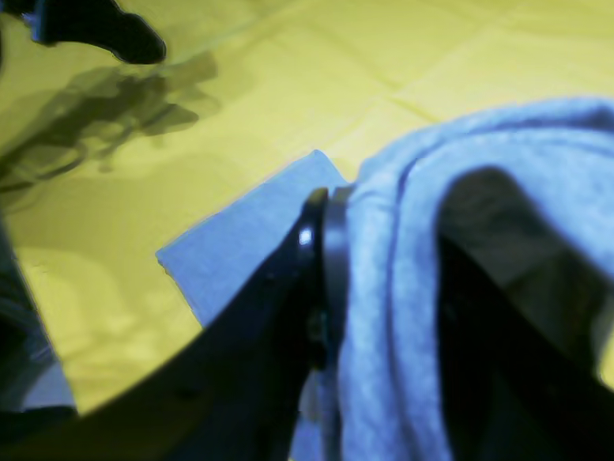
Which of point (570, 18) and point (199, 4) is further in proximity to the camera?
point (199, 4)

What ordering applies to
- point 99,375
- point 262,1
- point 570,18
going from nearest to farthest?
point 99,375, point 570,18, point 262,1

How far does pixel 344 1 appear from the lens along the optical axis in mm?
611

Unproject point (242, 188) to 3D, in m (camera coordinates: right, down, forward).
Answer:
(-0.060, -0.040, 0.433)

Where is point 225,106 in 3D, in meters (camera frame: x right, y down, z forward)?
(-0.091, -0.143, 0.521)

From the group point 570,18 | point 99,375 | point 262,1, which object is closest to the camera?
point 99,375

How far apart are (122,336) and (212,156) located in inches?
7.81

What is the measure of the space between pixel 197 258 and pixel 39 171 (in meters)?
0.26

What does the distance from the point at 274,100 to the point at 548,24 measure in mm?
337

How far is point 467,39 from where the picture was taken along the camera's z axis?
0.50 m

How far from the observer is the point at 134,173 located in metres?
0.48

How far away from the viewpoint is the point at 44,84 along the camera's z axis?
0.64 m

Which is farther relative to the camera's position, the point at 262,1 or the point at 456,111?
the point at 262,1

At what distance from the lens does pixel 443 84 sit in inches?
18.11

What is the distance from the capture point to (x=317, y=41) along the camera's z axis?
22.23 inches

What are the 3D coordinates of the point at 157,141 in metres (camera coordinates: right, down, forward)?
(-0.162, -0.099, 0.509)

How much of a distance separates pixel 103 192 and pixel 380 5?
420 mm

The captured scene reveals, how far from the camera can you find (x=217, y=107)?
0.52 metres

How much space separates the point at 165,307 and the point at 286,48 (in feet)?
1.21

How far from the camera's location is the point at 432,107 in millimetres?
441

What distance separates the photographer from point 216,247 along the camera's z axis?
394 millimetres

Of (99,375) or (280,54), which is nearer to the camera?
(99,375)

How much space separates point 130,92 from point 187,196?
22.4cm
